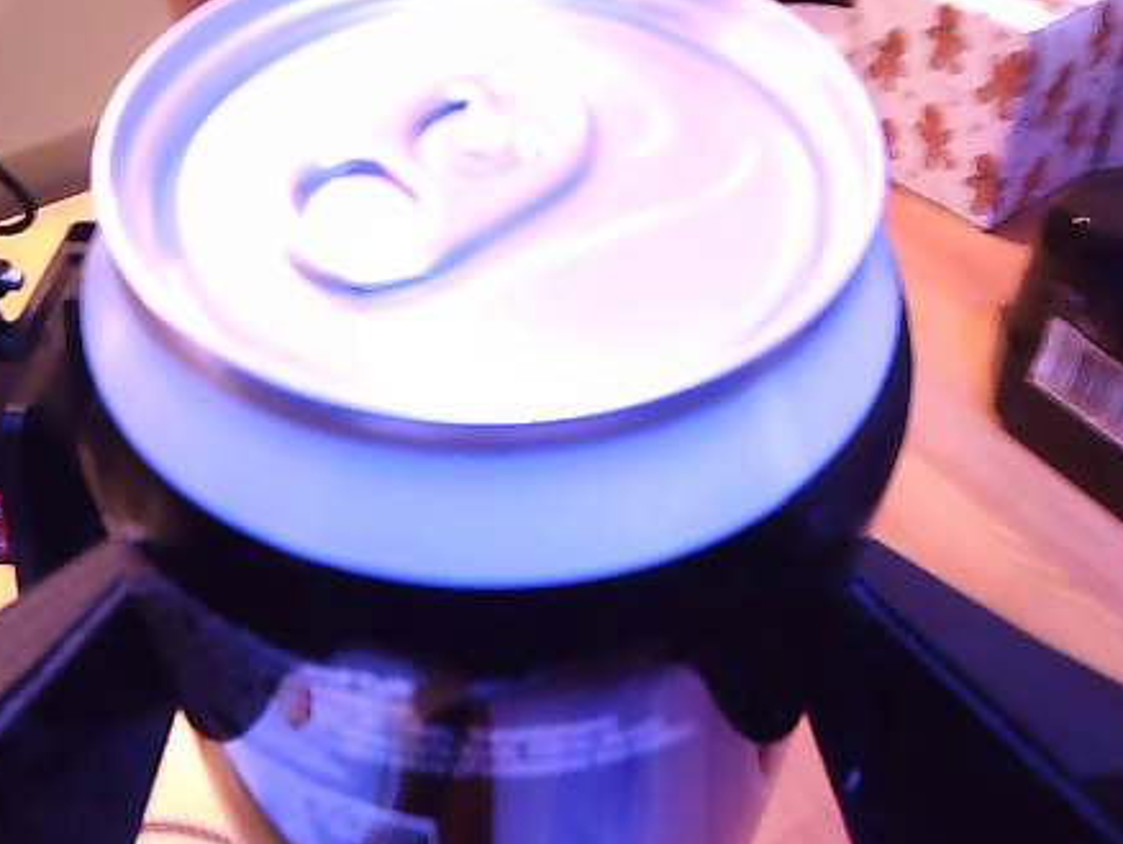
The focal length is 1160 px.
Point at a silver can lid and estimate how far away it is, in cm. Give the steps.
Position in the image: (501, 183)
Edge pixels: (93, 183), (885, 183)
Apparent span = 885 - 93 = 792 px
True span ≈ 5.8 cm
Depth = focal length · true span / apparent span = 1160 · 5.8 / 792 = 8.5 cm
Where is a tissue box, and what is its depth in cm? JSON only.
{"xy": [993, 85], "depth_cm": 59.0}
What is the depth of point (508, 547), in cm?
7.3
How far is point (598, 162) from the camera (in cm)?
9.1
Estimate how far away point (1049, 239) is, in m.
0.474
